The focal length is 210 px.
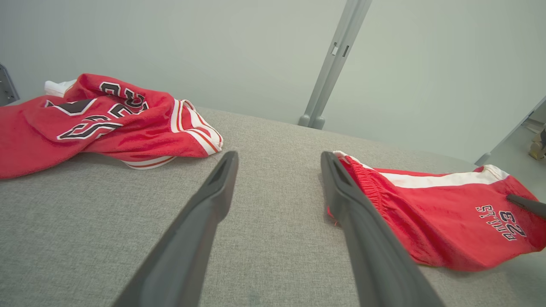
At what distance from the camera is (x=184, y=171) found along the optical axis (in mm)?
243

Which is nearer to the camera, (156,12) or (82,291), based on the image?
(82,291)

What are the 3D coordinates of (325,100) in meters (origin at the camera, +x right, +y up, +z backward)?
(0.178, 0.153, -0.704)

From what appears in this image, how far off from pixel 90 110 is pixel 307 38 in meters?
0.539

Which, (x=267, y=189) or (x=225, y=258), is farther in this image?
(x=267, y=189)

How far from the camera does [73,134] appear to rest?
0.668ft

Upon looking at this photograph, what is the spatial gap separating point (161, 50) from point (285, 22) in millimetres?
342

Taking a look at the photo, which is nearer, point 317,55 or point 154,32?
point 154,32

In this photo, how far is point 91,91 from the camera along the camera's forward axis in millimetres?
244

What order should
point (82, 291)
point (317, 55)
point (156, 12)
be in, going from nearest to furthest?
point (82, 291) < point (156, 12) < point (317, 55)

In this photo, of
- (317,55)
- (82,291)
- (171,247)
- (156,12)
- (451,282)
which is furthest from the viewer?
(317,55)

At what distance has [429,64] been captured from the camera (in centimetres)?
68.2

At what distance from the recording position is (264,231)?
0.713 ft

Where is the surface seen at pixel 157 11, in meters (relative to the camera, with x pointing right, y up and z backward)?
(-0.283, 0.330, -0.495)

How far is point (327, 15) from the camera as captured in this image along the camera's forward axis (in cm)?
55.8

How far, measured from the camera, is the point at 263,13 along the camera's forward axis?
53.1 cm

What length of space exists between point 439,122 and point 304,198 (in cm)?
87.3

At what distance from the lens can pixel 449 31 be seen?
62.5 centimetres

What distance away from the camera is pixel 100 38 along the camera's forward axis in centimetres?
50.8

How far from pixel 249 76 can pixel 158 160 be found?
0.457 metres

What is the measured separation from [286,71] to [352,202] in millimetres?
604

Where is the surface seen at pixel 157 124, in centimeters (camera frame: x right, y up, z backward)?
(-13.9, 2.5, -24.7)

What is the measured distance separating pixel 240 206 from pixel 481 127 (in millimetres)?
1171
